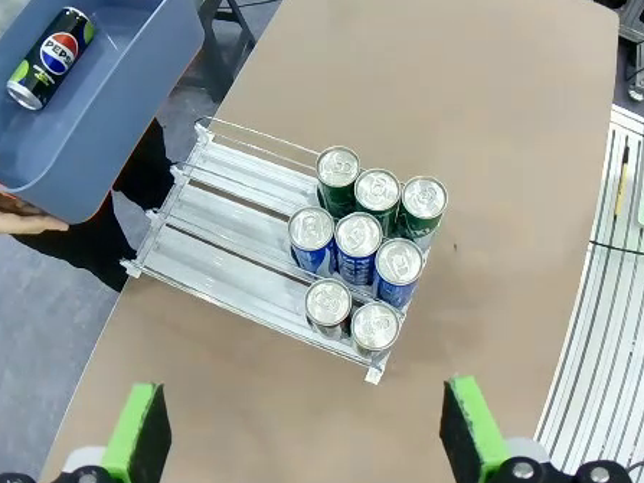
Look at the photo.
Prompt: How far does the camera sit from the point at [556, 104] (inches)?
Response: 29.8 in

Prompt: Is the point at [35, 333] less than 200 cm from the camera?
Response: yep

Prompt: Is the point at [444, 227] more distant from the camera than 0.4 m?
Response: yep

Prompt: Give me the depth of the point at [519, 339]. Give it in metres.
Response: 0.648 m

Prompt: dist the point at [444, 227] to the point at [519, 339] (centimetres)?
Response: 18.5 cm

